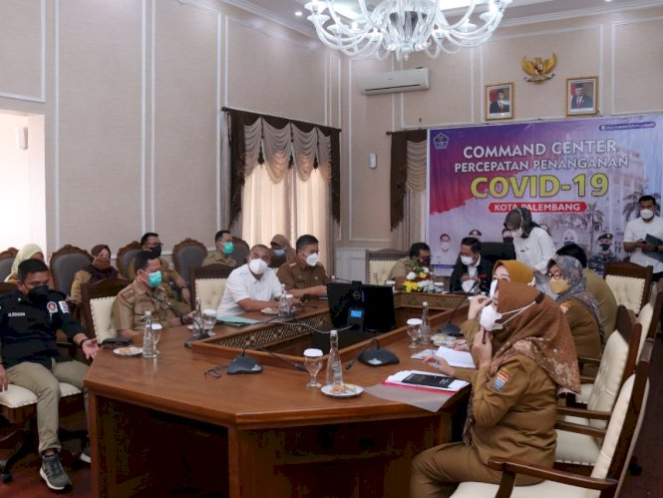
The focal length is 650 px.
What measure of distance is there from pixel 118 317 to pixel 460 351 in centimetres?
197

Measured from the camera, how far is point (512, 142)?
804cm

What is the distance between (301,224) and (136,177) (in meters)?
2.86

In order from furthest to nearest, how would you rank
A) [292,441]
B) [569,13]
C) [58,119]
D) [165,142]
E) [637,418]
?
1. [569,13]
2. [165,142]
3. [58,119]
4. [292,441]
5. [637,418]

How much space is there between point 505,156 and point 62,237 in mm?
5260

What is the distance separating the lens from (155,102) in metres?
6.44

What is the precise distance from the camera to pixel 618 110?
7.58 meters

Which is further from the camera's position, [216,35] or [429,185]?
[429,185]

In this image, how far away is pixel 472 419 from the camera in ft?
7.64

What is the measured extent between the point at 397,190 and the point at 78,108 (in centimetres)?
443

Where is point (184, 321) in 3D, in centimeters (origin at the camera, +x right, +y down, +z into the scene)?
(-90, 45, 394)

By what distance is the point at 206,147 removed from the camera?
7049 mm

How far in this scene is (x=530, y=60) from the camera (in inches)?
316

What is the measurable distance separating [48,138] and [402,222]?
4784 millimetres

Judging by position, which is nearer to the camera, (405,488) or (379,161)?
(405,488)

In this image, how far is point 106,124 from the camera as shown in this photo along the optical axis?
595 cm

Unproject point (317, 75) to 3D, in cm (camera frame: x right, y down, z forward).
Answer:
(-19, -237, 883)

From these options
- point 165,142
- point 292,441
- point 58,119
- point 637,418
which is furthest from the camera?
point 165,142

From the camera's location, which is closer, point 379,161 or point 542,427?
point 542,427

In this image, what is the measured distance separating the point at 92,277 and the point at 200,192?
2.00 metres

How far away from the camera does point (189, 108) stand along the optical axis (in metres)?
6.84

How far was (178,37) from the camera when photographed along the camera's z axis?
6.67m

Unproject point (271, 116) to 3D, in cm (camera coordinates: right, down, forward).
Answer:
(-72, -160, 777)
